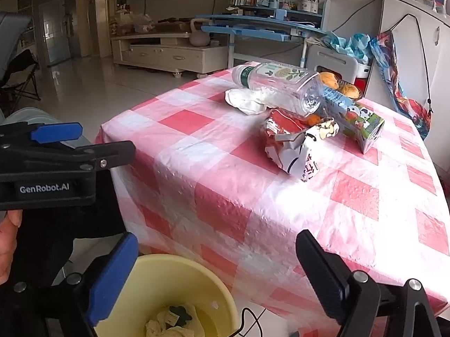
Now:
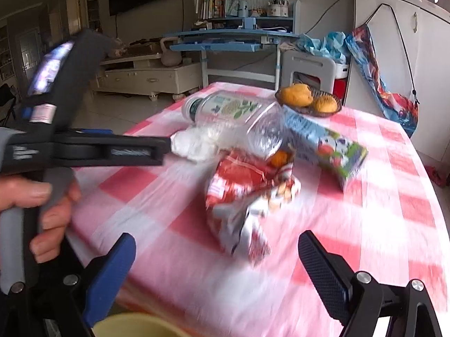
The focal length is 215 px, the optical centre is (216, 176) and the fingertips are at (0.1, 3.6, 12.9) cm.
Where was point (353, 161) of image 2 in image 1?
[372, 126]
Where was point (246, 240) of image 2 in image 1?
[304, 154]
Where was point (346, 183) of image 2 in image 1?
[365, 146]
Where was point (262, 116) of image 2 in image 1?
[308, 81]
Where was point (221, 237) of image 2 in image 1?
[281, 156]
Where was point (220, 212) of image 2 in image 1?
[282, 136]
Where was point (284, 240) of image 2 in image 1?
[322, 174]
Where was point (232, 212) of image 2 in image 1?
[293, 135]
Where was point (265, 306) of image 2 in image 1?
[314, 212]
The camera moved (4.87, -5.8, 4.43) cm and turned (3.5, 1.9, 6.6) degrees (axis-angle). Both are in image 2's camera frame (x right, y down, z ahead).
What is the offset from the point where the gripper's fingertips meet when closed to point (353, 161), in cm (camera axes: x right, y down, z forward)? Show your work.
Same point in image 1: (372, 126)
Lens distortion: too large to triangulate
Estimated depth ≈ 18.3 cm
Right of the camera ≈ 13.6 cm
Down from the camera ≈ -1.6 cm
Offset = (right, down, depth) - fingertips = (13.6, -1.6, 18.3) - (0.1, 3.6, 12.9) = (13.5, -5.2, 5.4) cm
Would the fingertips close on that exact spot? no
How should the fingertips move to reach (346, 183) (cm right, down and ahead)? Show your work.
Same point in image 1: (365, 146)
Lens distortion: too large to triangulate
Estimated depth ≈ 19.0 cm
Right of the camera ≈ 13.1 cm
Down from the camera ≈ 0.6 cm
Offset = (right, down, depth) - fingertips = (13.1, 0.6, 19.0) - (0.1, 3.6, 12.9) = (13.0, -3.0, 6.1) cm
Would the fingertips close on that exact spot? no
